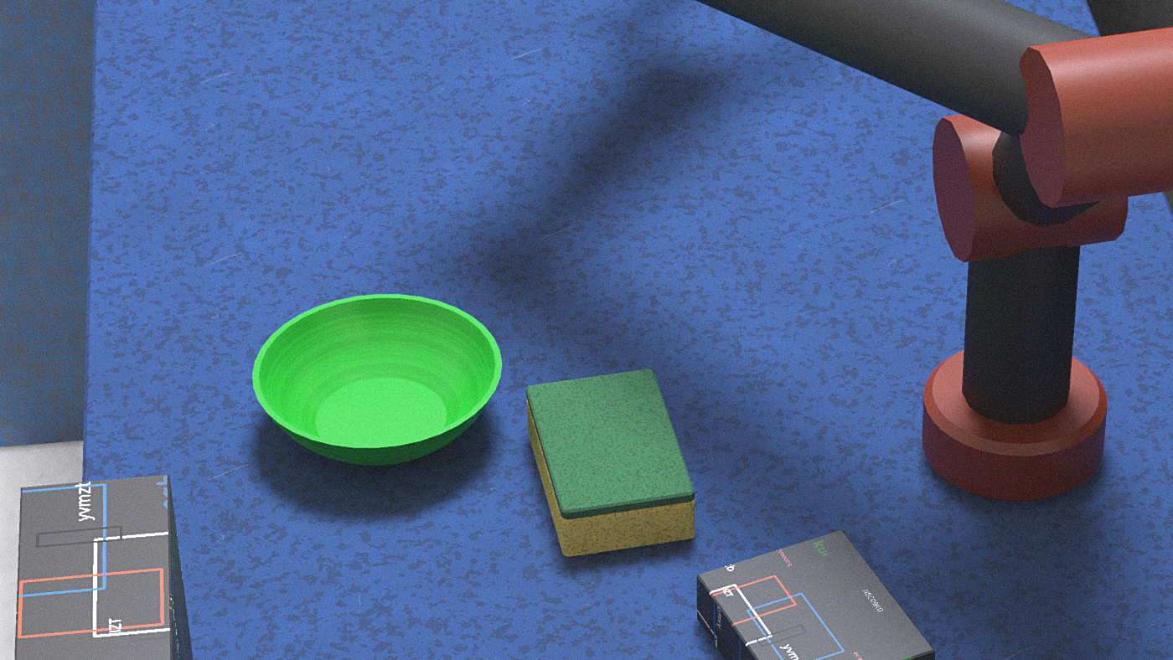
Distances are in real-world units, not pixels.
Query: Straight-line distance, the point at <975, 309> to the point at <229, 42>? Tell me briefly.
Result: 0.55 m or so.
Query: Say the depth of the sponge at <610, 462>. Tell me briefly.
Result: I'd say 1.61 m.
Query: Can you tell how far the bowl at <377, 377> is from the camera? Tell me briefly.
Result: The depth is 1.70 m.
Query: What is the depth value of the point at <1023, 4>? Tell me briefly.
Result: The camera is 1.97 m from the point at <1023, 4>.
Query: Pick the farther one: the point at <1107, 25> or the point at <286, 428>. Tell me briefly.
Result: I think the point at <1107, 25>.
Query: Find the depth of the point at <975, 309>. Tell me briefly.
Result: 1.59 m or so.
